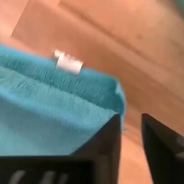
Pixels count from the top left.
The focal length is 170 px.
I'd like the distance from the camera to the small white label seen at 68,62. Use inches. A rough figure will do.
6 in.
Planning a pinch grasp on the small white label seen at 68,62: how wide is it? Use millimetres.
13 mm.
